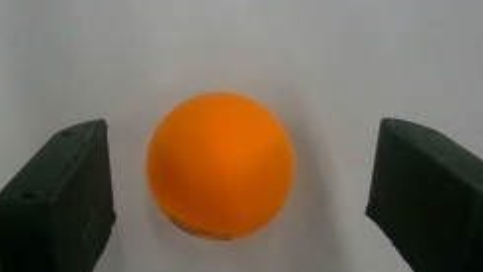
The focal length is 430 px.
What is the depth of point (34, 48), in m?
0.143
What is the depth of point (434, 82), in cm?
14.1
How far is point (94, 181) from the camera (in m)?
0.092
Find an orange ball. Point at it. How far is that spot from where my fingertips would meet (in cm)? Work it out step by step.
Where the fingertips would meet: at (246, 183), depth ≈ 11.2 cm
Orange ball: at (219, 145), depth ≈ 10.3 cm
Ahead = object depth − fingertip depth = 10.3 − 11.2 = -0.9 cm
Right of the fingertips ≈ -0.7 cm
Down from the fingertips ≈ -1.0 cm
Distance = √(ahead² + right² + down²) = √((-0.9)² + (-0.7)² + (-1.0)²) = 1.5 cm
